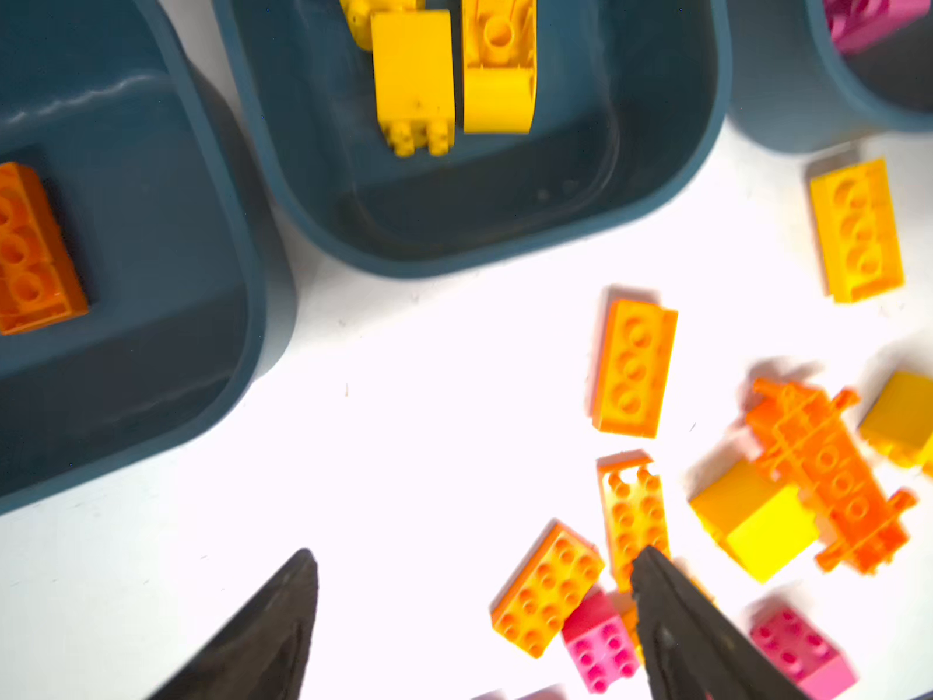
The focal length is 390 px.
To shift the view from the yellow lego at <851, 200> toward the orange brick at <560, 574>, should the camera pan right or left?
left
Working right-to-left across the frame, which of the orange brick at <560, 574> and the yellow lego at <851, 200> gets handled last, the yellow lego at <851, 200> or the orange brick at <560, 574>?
the orange brick
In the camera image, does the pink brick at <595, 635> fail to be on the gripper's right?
no
